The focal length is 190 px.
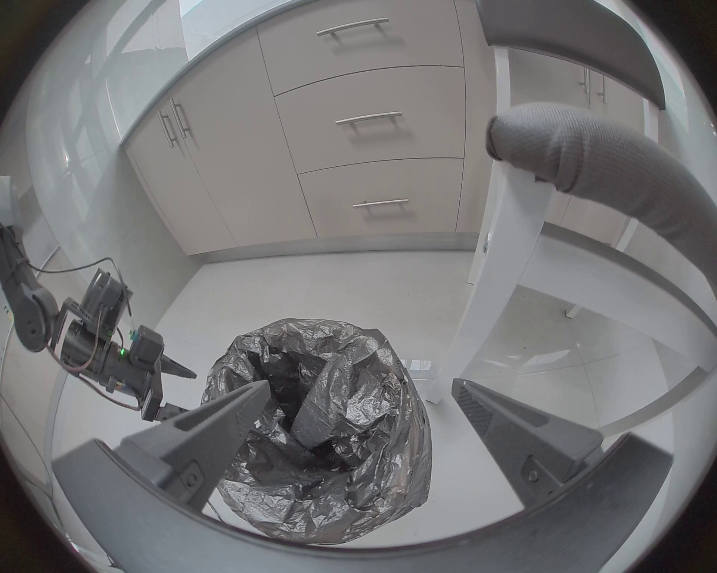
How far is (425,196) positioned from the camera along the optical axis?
493 millimetres

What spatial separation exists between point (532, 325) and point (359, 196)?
603mm

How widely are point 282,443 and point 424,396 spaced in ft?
0.978

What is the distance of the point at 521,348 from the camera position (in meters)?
0.377

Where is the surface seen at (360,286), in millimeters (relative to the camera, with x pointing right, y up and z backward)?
(10, 0, -618)

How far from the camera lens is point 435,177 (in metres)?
0.447

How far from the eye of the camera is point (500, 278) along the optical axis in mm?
107

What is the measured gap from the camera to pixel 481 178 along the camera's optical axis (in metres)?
0.418

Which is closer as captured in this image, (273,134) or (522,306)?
(273,134)

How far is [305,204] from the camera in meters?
0.564

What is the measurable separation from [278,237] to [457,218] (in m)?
0.613

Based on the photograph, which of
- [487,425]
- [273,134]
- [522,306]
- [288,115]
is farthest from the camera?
[522,306]

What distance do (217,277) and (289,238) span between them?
1.560ft

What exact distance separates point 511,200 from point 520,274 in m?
0.047

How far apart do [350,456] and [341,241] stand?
2.155ft

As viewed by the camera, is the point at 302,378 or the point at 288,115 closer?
the point at 302,378

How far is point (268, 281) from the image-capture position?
2.355 ft

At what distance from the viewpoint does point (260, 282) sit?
72.3 cm

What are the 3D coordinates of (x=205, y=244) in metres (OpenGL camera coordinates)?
(-0.710, 0.197, -0.745)

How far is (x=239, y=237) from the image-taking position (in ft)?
2.284

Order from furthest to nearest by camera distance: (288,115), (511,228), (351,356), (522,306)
(522,306), (288,115), (351,356), (511,228)

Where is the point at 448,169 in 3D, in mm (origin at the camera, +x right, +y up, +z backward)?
(233, 301, -424)

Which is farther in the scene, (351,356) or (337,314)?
(337,314)
